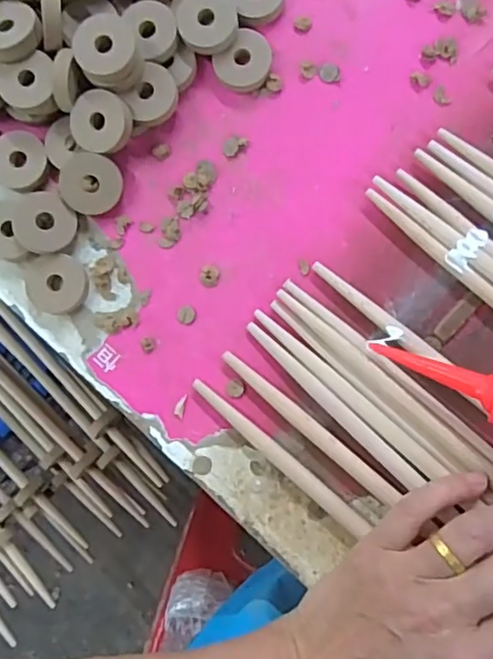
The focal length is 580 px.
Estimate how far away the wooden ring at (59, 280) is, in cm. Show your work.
Edge pixels: (25, 284), (88, 284)
Physical span ≈ 3.7 cm
Span in pixels = 88 - 25 = 63 px
Depth = focal length · physical span / span in pixels = 580 · 3.7 / 63 = 34.1 cm
